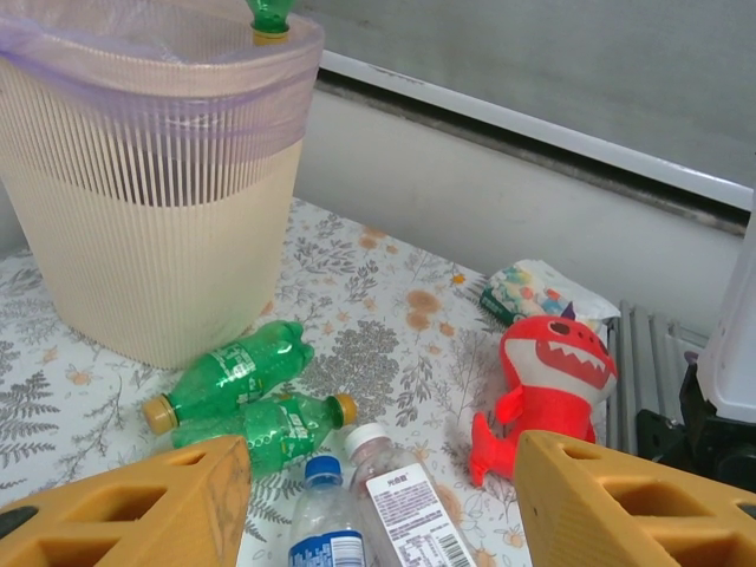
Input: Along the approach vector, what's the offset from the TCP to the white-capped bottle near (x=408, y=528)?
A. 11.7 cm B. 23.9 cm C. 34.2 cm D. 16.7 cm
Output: D
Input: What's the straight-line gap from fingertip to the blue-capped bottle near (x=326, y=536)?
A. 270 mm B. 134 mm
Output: A
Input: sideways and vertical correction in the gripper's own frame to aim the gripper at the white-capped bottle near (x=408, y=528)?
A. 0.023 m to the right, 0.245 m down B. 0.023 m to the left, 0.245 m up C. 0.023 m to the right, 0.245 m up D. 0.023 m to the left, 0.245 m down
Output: A
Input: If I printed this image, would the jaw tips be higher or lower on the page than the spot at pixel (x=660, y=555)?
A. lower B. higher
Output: B
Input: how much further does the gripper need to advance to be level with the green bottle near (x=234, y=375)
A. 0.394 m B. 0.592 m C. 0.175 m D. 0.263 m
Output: D
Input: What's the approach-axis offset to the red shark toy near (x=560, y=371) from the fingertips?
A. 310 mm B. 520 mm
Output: A
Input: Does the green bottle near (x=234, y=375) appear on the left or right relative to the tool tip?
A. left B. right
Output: A
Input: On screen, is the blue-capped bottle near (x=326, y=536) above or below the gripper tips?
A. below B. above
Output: A
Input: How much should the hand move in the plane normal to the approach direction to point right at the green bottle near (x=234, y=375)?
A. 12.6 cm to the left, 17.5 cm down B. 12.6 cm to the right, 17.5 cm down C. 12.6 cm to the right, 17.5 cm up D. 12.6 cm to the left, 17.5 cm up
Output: A
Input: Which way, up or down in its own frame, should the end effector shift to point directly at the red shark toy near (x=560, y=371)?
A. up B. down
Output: B
